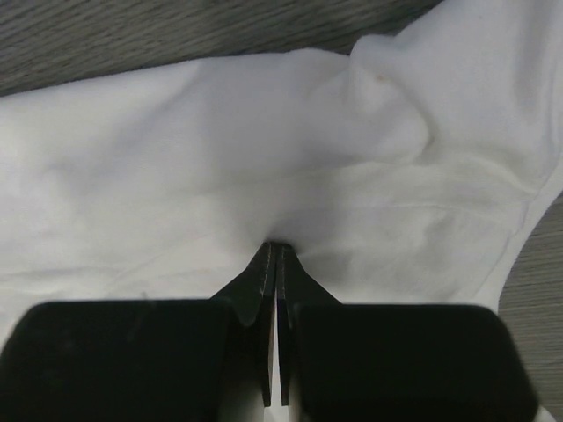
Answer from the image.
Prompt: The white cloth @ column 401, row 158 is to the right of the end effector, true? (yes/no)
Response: Yes

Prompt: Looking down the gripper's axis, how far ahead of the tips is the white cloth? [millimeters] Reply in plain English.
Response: About 6 millimetres.

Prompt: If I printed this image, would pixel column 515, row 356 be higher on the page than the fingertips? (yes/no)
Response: No.

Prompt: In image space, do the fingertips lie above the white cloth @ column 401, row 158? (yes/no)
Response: No.

